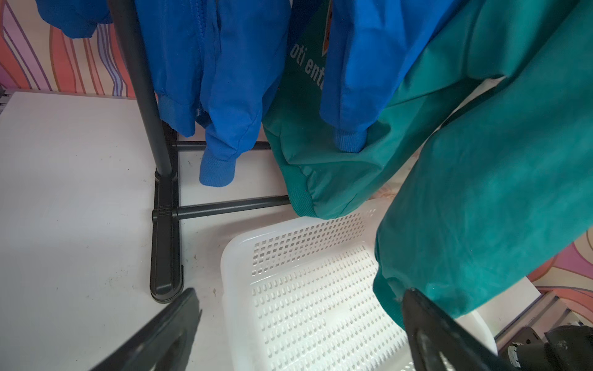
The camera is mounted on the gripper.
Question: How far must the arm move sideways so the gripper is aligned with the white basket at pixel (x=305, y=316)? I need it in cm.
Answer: 1.4 cm to the right

